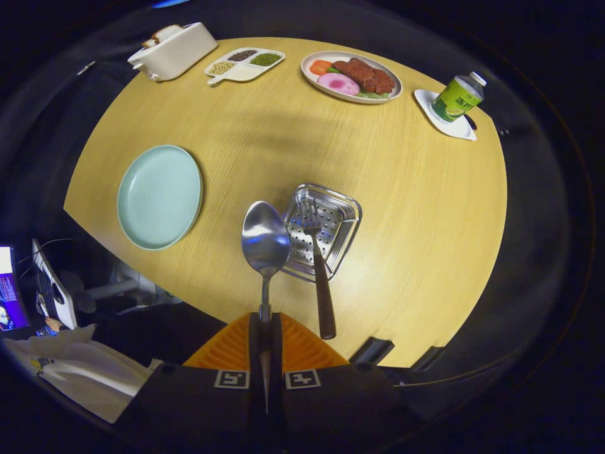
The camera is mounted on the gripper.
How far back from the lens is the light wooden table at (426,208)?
~30.0 cm
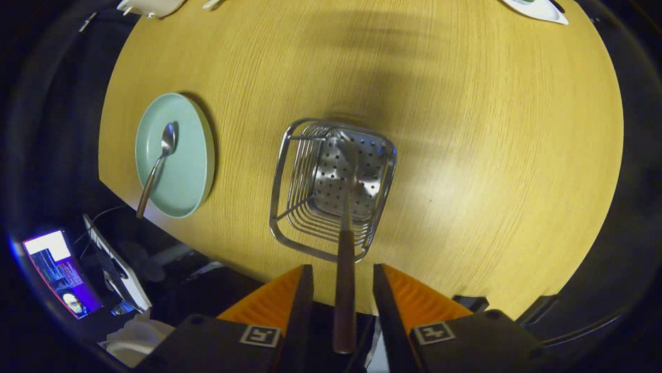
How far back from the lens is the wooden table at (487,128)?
~19.6 cm
